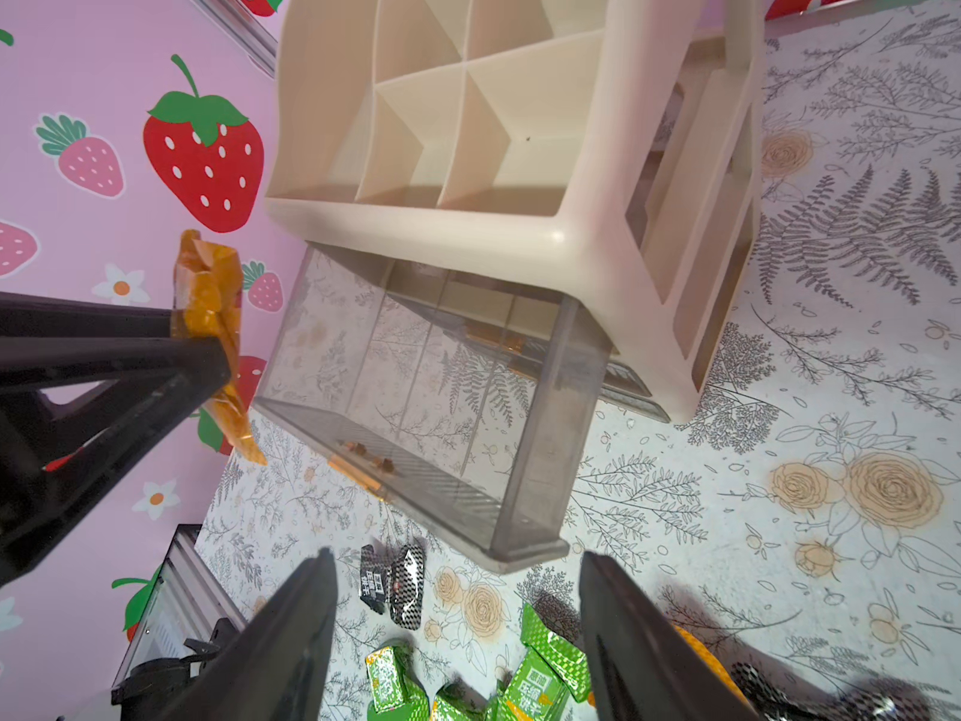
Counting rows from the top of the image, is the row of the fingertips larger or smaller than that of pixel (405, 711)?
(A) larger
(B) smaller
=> B
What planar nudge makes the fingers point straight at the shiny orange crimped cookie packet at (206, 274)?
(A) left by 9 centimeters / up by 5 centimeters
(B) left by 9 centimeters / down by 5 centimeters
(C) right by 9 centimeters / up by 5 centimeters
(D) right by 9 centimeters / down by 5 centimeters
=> A
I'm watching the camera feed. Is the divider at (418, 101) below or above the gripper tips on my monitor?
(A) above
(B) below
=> A
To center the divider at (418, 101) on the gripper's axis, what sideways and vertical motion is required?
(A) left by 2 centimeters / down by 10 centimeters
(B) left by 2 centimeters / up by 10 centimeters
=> B
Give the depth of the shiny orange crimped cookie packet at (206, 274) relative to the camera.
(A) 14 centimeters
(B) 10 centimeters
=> A
